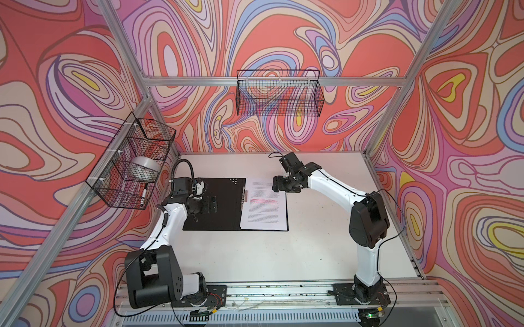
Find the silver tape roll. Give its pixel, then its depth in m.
(146, 168), 0.713 m
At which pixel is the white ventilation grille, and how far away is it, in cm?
(345, 317), 71.0 cm
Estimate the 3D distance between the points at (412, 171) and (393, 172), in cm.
12.9
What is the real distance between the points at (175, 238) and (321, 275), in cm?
59.1
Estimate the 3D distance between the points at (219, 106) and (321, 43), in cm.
55.4
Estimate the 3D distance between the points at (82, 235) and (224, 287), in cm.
49.9
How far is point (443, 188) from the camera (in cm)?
74.6
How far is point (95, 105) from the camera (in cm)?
67.2
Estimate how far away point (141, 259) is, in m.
0.44
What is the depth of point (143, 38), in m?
0.80
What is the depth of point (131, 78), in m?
0.86
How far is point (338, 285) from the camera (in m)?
0.77
